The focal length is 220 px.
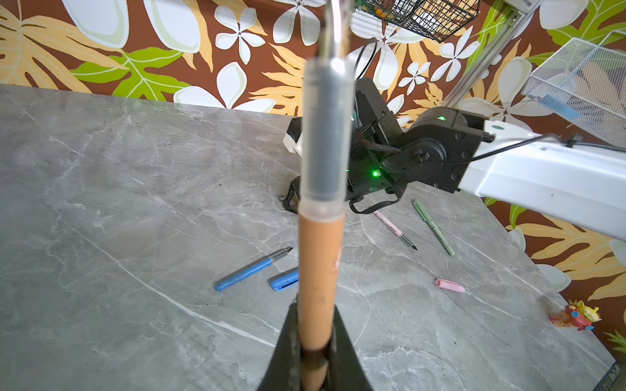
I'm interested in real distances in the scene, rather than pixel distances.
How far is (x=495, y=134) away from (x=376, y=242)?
27.7 cm

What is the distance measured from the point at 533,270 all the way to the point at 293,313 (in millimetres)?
736

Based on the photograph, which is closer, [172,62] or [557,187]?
[557,187]

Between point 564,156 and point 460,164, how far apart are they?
2.82 inches

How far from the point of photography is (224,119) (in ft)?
1.661

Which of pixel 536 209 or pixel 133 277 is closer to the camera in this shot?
pixel 536 209

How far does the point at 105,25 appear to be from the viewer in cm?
36.5

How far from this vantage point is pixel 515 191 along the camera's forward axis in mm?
194

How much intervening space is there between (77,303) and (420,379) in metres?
0.442

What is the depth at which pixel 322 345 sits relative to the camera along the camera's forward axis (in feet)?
0.231

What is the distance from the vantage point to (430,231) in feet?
1.658

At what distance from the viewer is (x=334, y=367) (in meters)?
0.065

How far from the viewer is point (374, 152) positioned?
0.853 feet

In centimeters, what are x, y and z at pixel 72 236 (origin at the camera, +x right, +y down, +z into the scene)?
(-30.5, 5.2, 27.9)

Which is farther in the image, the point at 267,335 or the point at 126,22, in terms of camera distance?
the point at 126,22

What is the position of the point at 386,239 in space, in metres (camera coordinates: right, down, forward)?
(0.152, 0.088, 0.449)

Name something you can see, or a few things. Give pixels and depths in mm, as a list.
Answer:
- pink pen (395, 230): 461 mm
- pink cap (450, 285): 416 mm

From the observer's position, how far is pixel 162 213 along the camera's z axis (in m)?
0.334
